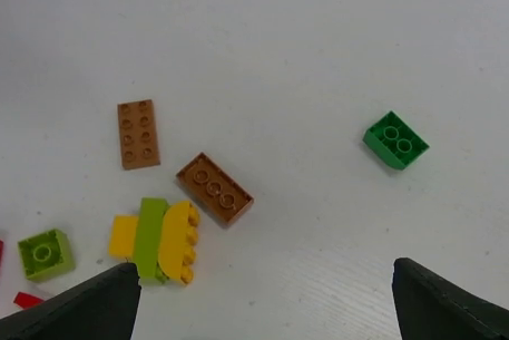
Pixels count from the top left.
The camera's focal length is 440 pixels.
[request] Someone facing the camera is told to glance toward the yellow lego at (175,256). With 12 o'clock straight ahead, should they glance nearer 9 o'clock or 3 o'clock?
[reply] 3 o'clock.
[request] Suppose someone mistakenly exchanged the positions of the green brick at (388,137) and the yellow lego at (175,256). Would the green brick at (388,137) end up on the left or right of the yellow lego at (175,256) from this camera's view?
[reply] Left.
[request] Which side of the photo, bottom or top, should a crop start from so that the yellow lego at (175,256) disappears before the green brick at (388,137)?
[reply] Bottom.
